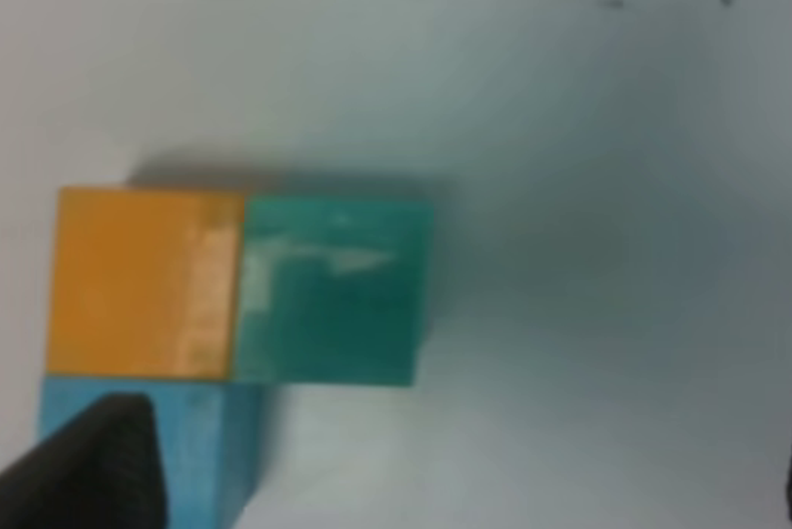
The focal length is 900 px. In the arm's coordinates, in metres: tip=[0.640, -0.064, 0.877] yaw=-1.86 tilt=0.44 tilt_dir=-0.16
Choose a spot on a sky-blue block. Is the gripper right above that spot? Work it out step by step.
Sky-blue block: pixel (191, 454)
Spot straight below the gripper: (458, 331)
Error right in the picture ≈ -0.057 m
Error up in the picture ≈ -0.021 m
Picture right, in the arm's axes = (cos(yaw), sin(yaw)) = (cos(-1.86), sin(-1.86)) = (-0.285, -0.958)
Picture up, in the arm's axes = (-sin(yaw), cos(yaw)) = (0.958, -0.285)
Move = error right × picture right + error up × picture up = -0.057 × (-0.285, -0.958) + (-0.021) × (0.958, -0.285) = (-0.004, 0.061) m
Goal = tip + move = (0.640, -0.064) + (-0.004, 0.061) = (0.636, -0.003) m
Length of the move = √((-0.004)² + 0.061²) = 0.061 m
Lined up (within 0.02 m)? 0.061 ≥ 0.02, so no
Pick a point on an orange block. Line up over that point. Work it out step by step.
Orange block: pixel (144, 282)
Spot straight below the gripper: (458, 331)
Error right in the picture ≈ -0.067 m
Error up in the picture ≈ 0.015 m
Picture right, in the arm's axes = (cos(yaw), sin(yaw)) = (cos(-1.86), sin(-1.86)) = (-0.285, -0.958)
Picture up, in the arm's axes = (-sin(yaw), cos(yaw)) = (0.958, -0.285)
Move = error right × picture right + error up × picture up = -0.067 × (-0.285, -0.958) + 0.015 × (0.958, -0.285) = (0.033, 0.060) m
Goal = tip + move = (0.640, -0.064) + (0.033, 0.060) = (0.673, -0.004) m
Length of the move = √(0.033² + 0.060²) = 0.068 m
Lined up before moving (within 0.02 m)? 0.068 ≥ 0.02, so no
